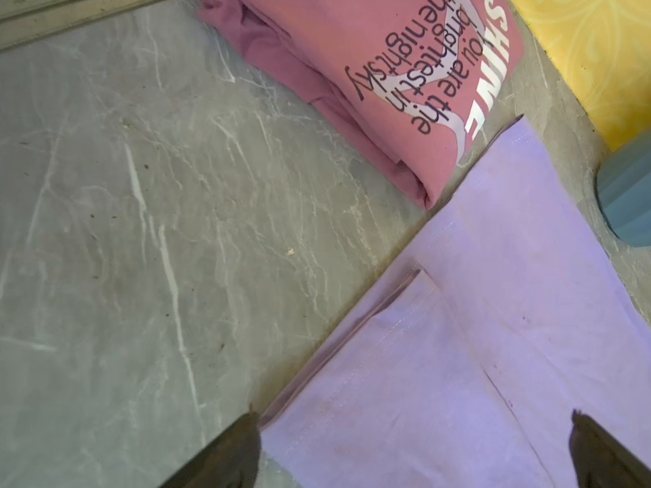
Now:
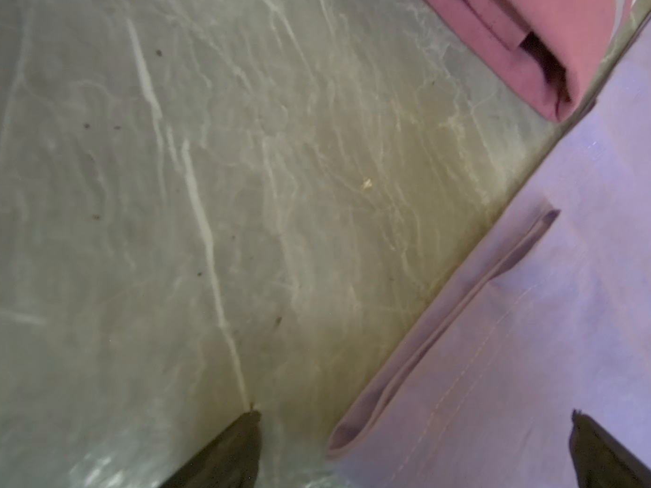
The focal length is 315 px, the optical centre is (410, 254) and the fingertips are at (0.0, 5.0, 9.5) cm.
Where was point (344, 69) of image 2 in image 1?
[278, 175]
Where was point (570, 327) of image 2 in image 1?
[427, 346]
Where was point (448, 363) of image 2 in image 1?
[339, 371]
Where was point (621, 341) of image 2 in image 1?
[460, 355]
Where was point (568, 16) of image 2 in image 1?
[421, 153]
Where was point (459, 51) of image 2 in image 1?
[360, 162]
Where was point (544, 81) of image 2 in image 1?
[416, 184]
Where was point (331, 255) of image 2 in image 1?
[263, 300]
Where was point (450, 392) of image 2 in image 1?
[341, 391]
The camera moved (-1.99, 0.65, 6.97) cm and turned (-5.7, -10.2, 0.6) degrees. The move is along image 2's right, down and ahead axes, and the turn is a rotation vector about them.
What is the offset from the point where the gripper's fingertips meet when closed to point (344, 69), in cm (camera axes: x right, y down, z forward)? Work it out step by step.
Same point in image 1: (278, 175)
Lens distortion: small
Without the rotation = (278, 175) rotated by (5.7, 10.2, -0.6) degrees = (336, 147)
Shift in y = 147 - 69 = 78 px
Pixels from centre = 147 - 254 = -107 px
Depth = (focal length * move down - pixels from centre * move ahead) / shift = (315 * 0.65 - (-107) * 6.97) / 78 = (204.75 - (-745.79)) / 78 = 950.54 / 78 = 12.2 cm
Right of the camera: about -2.6 cm
Down from the camera: about -6.7 cm
Offset = (right, down, depth) - fingertips = (-2.6, -6.7, 12.2) - (0.0, 5.0, 9.5) = (-2.6, -11.7, 2.7) cm
Between the fingers? no
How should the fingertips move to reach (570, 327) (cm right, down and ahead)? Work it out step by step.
Same point in image 1: (427, 346)
Lens distortion: small
Without the rotation = (427, 346) rotated by (5.7, 10.2, -0.6) degrees = (484, 314)
Shift in x = 484 - 570 = -86 px
Pixels from centre = 484 - 410 = 74 px
Depth = (focal length * move right - pixels from centre * move ahead) / shift = (315 * (-1.99) - 74 * 6.97) / (-86) = (-626.85 - 515.78) / (-86) = -1142.63 / (-86) = 13.3 cm
Right of the camera: about 6.7 cm
Down from the camera: about 2.9 cm
Offset = (right, down, depth) - fingertips = (6.7, 2.9, 13.3) - (0.0, 5.0, 9.5) = (6.7, -2.1, 3.8) cm
Between the fingers? no
